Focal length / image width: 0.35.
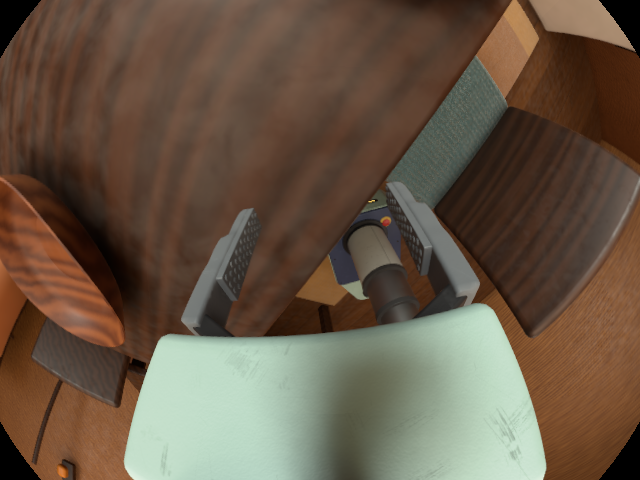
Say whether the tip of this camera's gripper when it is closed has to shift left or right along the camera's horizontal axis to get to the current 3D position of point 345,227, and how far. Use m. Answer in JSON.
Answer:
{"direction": "right", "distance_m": 0.023}

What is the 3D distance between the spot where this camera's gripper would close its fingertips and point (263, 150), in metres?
0.06

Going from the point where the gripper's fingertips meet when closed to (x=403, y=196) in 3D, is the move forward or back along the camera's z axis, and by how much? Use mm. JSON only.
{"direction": "back", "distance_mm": 27}

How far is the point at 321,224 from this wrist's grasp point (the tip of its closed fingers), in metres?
0.06

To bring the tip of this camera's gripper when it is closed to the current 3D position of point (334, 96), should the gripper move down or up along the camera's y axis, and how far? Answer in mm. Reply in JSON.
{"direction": "up", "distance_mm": 77}

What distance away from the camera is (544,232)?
0.28 metres

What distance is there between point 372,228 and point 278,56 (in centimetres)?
76.4

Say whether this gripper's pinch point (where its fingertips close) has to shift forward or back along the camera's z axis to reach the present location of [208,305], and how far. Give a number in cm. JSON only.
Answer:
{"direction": "back", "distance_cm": 5.6}

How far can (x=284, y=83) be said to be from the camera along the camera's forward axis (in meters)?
0.12

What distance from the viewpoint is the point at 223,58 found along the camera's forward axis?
0.10 meters

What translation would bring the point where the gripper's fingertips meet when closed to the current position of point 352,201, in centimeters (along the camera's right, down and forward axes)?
(2.7, -1.2, 5.1)

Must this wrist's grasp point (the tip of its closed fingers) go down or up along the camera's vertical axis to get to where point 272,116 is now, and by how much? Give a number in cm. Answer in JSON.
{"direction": "up", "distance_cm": 6.3}

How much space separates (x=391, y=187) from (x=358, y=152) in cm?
5.6

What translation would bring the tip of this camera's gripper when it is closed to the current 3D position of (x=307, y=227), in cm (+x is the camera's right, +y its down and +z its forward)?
(-1.1, 1.0, 6.2)

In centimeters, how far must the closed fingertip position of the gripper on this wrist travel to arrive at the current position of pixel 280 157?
5.2

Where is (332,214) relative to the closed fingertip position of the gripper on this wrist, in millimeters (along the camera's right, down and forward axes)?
(11, -1, 57)

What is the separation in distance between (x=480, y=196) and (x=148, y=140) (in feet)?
2.08

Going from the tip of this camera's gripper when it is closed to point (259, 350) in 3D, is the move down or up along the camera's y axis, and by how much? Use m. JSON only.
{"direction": "down", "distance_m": 0.044}

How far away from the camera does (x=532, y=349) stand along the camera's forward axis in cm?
135.2

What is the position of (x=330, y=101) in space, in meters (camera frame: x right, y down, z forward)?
(0.007, -0.095, 0.131)
